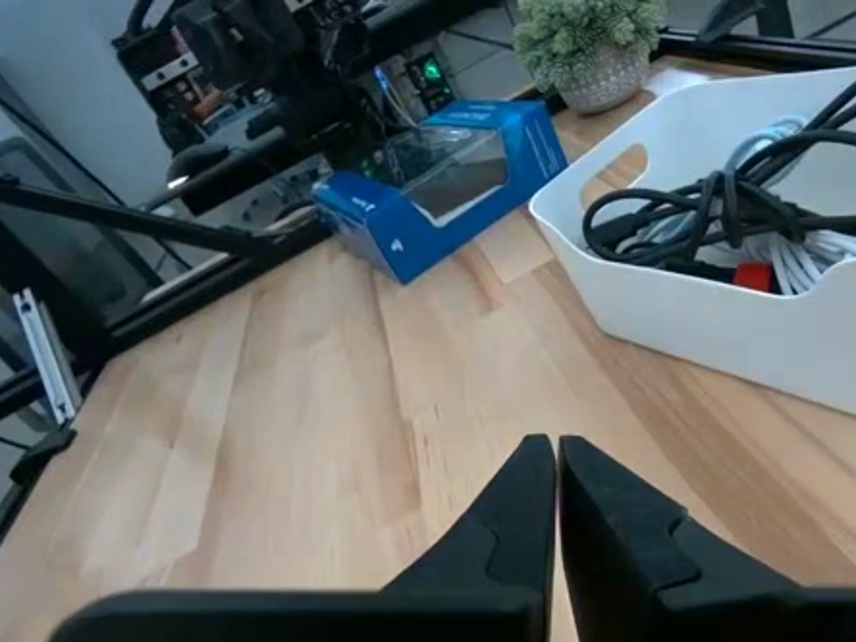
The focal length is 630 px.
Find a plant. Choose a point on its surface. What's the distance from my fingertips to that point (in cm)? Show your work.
Where the fingertips would meet: at (561, 457), depth: about 10.9 cm
Plant: at (567, 27), depth: about 55.4 cm
Forward = object depth - fingertip depth = 55.4 - 10.9 = 44.5 cm
Right of the fingertips: about 5.0 cm
Down from the fingertips: about -30.7 cm
Straight-line distance = sqrt(forward^2 + right^2 + down^2) = sqrt(44.5^2 + 5.0^2 + (-30.7)^2) = 54.3 cm
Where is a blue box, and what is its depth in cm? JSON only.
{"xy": [463, 166], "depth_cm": 51.7}
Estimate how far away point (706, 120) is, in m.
0.365
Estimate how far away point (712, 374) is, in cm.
29.1
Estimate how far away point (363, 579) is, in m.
0.280
